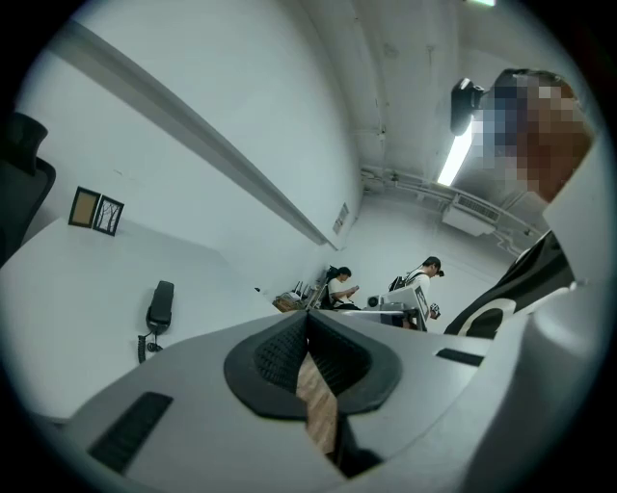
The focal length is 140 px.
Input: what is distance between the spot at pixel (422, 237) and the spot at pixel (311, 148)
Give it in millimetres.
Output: about 2667 mm
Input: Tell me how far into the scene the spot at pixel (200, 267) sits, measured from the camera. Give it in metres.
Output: about 0.654 m
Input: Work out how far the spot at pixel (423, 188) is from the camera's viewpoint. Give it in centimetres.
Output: about 212.6 cm
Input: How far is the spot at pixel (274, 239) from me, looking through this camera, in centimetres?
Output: about 156.9 cm
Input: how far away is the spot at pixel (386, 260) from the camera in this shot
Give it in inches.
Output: about 104.9 in
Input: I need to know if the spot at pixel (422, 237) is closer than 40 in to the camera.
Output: no
